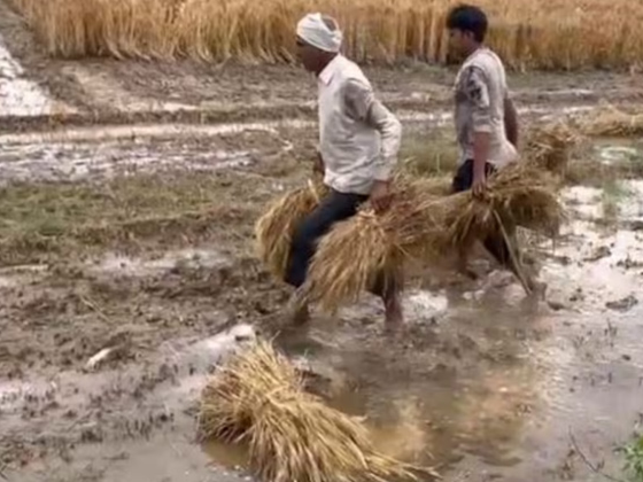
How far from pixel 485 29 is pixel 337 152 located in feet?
3.52

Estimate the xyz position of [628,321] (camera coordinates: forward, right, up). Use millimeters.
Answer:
(6772, 1751, -461)

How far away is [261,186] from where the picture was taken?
8.90 metres

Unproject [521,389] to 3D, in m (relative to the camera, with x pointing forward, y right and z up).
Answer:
(5.81, 0.98, -0.73)

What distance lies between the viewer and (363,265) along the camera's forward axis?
5.83m

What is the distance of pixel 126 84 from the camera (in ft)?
40.0

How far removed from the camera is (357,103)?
563 cm

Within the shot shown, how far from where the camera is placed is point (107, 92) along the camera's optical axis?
11773 mm

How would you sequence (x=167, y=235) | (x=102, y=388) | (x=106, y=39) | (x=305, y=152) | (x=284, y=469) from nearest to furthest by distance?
1. (x=284, y=469)
2. (x=102, y=388)
3. (x=167, y=235)
4. (x=305, y=152)
5. (x=106, y=39)

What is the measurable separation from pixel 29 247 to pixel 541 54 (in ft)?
31.5

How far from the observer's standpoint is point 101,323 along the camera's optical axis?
20.4 feet

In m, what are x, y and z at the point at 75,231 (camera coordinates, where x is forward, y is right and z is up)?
(7.43, -1.52, 0.06)

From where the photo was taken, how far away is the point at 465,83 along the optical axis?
6261 mm

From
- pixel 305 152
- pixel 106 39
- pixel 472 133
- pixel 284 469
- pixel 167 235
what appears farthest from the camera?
pixel 106 39

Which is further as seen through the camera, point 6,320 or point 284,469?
point 6,320

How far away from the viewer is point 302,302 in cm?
606

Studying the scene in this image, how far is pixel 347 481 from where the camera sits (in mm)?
4589

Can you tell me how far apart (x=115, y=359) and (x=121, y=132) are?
495 centimetres

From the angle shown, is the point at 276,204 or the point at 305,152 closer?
the point at 276,204

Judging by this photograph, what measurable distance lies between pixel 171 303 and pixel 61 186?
230cm

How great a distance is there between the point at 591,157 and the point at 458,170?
421cm

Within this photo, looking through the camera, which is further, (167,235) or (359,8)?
(359,8)

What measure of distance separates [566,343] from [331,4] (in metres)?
8.87
